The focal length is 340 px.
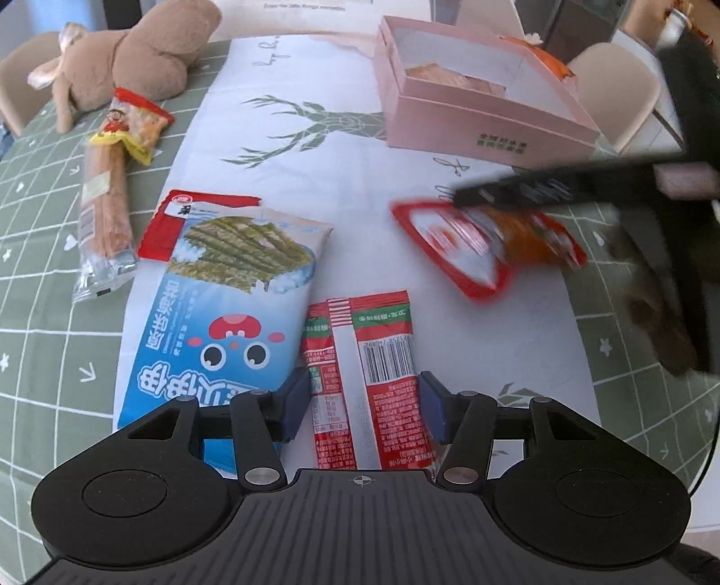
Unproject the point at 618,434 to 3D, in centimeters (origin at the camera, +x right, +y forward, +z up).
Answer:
(17.9, 16.9, -9.5)

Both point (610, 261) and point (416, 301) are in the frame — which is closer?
point (416, 301)

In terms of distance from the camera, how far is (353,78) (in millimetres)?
318

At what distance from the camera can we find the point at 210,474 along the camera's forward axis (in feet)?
0.187

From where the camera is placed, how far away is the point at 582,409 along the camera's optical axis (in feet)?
0.575

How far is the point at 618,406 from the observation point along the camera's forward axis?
178 millimetres

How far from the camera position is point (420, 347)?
0.603ft

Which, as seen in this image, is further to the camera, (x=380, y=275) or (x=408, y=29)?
(x=408, y=29)

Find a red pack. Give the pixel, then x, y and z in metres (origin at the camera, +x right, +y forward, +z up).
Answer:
(365, 383), at (0.002, 0.160, -0.041)

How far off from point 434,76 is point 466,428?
312mm

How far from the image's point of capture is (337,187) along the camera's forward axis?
0.763ft

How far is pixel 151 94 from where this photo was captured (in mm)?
262

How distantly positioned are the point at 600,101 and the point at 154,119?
4.138 feet

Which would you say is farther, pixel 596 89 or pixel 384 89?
pixel 596 89

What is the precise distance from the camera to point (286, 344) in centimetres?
15.8

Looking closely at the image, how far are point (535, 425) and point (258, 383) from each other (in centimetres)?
11.9

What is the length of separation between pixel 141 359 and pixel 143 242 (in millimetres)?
86

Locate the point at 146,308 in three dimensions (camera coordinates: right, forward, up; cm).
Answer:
(-12.9, 17.3, -0.6)

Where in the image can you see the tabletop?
(360, 149)
